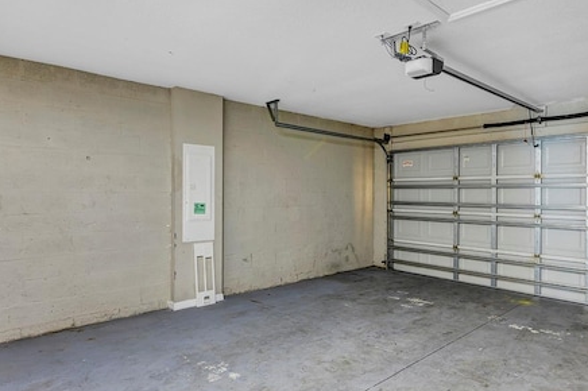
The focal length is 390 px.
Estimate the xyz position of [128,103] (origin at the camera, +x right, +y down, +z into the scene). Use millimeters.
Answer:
(-1746, -1000, 4438)

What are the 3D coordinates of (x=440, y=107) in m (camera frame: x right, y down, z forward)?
(2.06, -1.24, 5.16)

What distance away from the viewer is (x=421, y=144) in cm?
624

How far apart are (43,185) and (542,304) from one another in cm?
565

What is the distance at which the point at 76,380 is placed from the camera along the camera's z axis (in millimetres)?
2959

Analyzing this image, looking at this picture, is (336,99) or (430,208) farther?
(430,208)

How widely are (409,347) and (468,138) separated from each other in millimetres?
3616

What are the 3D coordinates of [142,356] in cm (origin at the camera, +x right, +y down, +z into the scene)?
(-121, 131, 334)

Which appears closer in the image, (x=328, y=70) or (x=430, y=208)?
(x=328, y=70)

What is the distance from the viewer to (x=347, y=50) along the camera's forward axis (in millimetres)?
3220

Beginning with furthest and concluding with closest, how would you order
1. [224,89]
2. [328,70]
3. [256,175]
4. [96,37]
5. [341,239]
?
[341,239]
[256,175]
[224,89]
[328,70]
[96,37]

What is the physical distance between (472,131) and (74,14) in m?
4.99

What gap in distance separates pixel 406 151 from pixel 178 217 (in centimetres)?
387

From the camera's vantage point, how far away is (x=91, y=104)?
166 inches

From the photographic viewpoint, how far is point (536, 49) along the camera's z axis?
2941 millimetres

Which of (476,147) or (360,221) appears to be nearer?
(476,147)

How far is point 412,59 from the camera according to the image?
9.17ft

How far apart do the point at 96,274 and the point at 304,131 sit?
3.31 m

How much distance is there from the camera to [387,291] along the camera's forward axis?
5.22m

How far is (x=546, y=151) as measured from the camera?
4.77m

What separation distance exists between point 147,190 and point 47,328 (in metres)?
1.58

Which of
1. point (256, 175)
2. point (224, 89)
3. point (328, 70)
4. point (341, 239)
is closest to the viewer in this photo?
point (328, 70)

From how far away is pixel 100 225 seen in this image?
13.9ft
